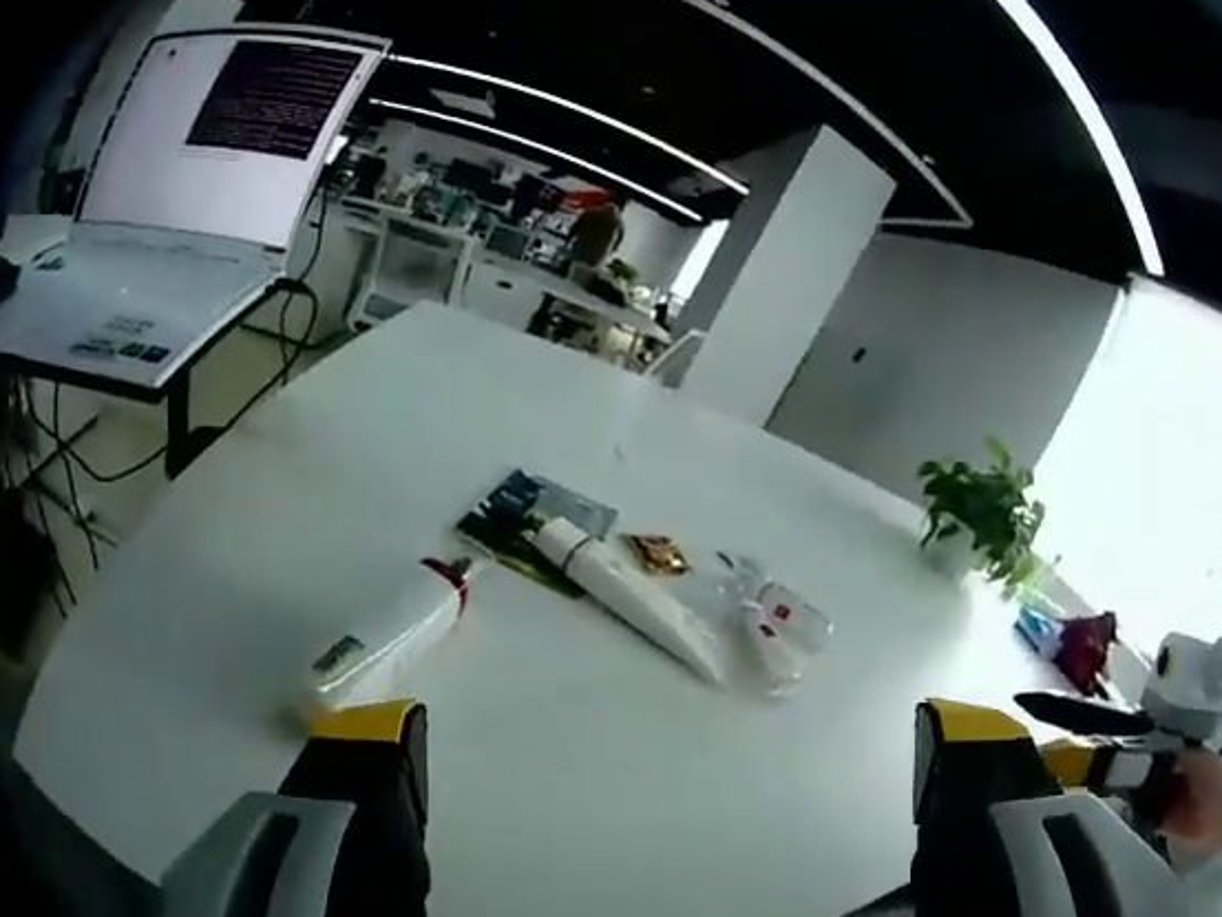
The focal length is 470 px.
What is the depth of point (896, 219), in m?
3.24
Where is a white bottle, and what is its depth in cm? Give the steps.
Pixel: (597, 568)
Edges: (540, 528), (717, 660)
Span in the image = sqrt((717 - 540)^2 + (660 - 528)^2) = 221 px
Physical span ≈ 18.0 cm
Depth = focal length * physical span / span in the image = 470 * 18.0 / 221 = 38.3 cm
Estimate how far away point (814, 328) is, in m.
3.02
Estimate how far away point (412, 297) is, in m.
1.64
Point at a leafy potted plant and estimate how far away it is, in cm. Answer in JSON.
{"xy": [984, 520], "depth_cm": 92.6}
